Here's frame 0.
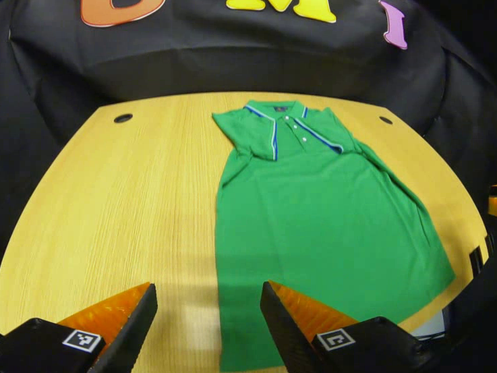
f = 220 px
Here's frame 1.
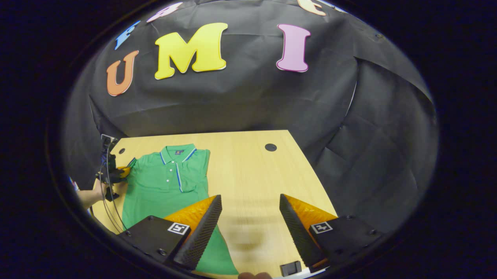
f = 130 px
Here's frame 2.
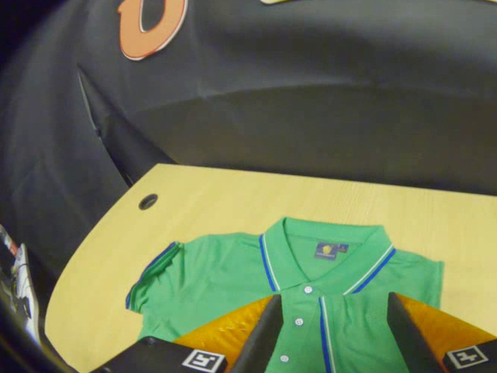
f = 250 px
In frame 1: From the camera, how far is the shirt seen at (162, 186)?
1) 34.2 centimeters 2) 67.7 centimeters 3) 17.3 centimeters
1
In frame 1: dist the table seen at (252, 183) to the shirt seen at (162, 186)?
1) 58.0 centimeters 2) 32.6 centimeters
2
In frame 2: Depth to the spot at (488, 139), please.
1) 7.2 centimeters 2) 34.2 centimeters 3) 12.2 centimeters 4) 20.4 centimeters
4
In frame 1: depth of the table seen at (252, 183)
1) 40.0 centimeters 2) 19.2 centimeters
1
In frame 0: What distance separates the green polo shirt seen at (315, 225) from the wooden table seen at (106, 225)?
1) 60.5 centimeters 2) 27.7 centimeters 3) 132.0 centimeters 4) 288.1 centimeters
2
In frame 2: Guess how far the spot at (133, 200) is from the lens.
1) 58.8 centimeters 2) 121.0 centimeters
1
